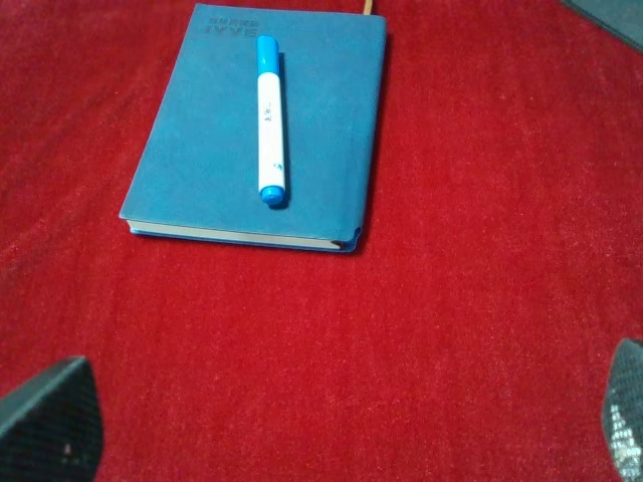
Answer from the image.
Q: What's the distance from my viewpoint to point (157, 110)?
1: 631 mm
2: 449 mm
A: 2: 449 mm
Q: Could you tell me how far apart point (145, 263) and point (533, 23) really are?
1: 703 mm
2: 175 mm
3: 351 mm
A: 3: 351 mm
Q: From where the camera stands, is point (222, 462) or point (344, 118) closer?
1: point (344, 118)
2: point (222, 462)
A: 2: point (222, 462)
Q: Estimate how far from the lens point (16, 355) is.
1: 152 mm
2: 354 mm
3: 232 mm
4: 540 mm
A: 2: 354 mm
Q: Please compute the straight-line distance between point (16, 355) and point (344, 118).
1: 462 mm
2: 252 mm
A: 2: 252 mm
Q: Work out how far point (533, 23) is from the camera's viewpoint.
1: 763 mm
2: 1196 mm
3: 487 mm
A: 3: 487 mm
Q: Do you think point (55, 30) or point (145, 263) is closer to the camera?
1: point (145, 263)
2: point (55, 30)
A: 1: point (145, 263)
